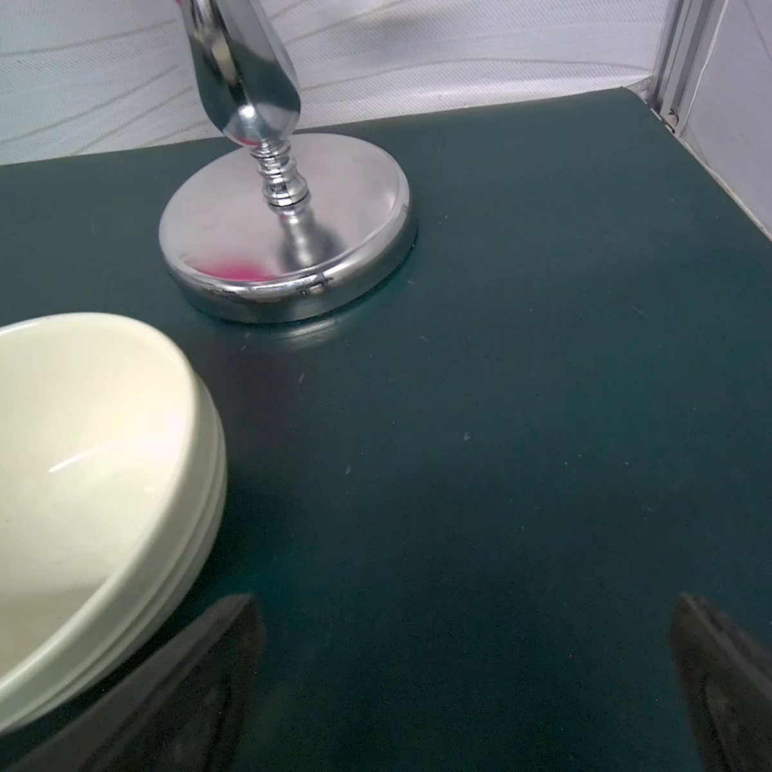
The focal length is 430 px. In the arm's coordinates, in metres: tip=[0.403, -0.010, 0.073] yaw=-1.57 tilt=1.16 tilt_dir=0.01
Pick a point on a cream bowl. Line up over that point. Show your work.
Cream bowl: at (24, 470)
Going straight down, the gripper lands at: (454, 673)
Offset right in the image ≈ -0.157 m
Offset up in the image ≈ 0.054 m
Image right, in the arm's axes = (cos(yaw), sin(yaw)) = (cos(-1.57), sin(-1.57)) = (0.001, -1.000)
Image up, in the arm's axes = (-sin(yaw), cos(yaw)) = (1.000, 0.001)
Move = offset right × image right + offset up × image up = -0.157 × (0.001, -1.000) + 0.054 × (1.000, 0.001) = (0.054, 0.157) m
Goal = tip + move = (0.403, -0.010) + (0.054, 0.157) = (0.457, 0.147) m
Distance to move = √(0.054² + 0.157²) = 0.166 m
Lined up before the move (within 0.02 m)? 0.166 ≥ 0.02, so no
